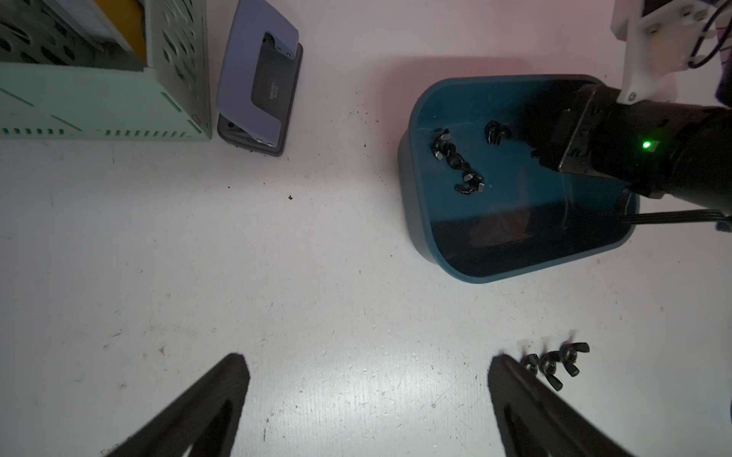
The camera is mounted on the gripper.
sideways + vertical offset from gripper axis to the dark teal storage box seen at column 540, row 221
Right by 8.3 inches / down by 1.9 inches
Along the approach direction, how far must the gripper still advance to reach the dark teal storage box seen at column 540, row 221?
8.5 inches
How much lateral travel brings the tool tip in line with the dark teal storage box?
Right by 8.3 inches
